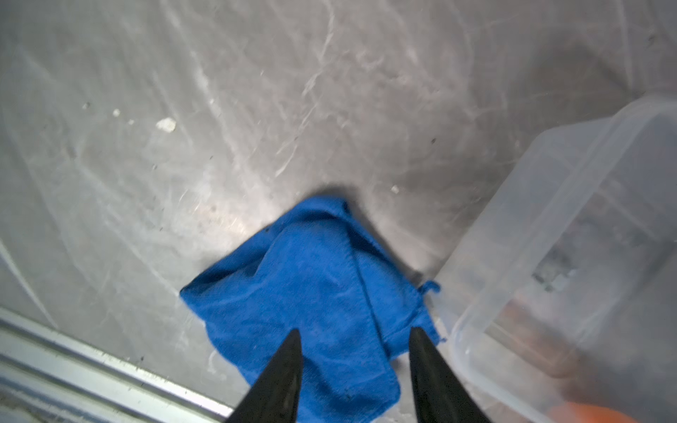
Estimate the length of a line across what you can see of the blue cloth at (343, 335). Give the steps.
Physical size ≈ 17.5 cm
Endpoints: (244, 242), (399, 388)
Size in the image = √((399 - 244)² + (388 - 242)²) = 213 px
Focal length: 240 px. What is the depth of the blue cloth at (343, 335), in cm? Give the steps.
Distance = focal length · physical size / size in the image = 240 · 17.5 / 213 = 19.7 cm
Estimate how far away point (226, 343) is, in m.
0.194
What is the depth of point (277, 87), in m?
0.175
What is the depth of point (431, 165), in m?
0.185
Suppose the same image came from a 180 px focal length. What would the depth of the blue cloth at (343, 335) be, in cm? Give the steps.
Distance = focal length · physical size / size in the image = 180 · 17.5 / 213 = 14.8 cm
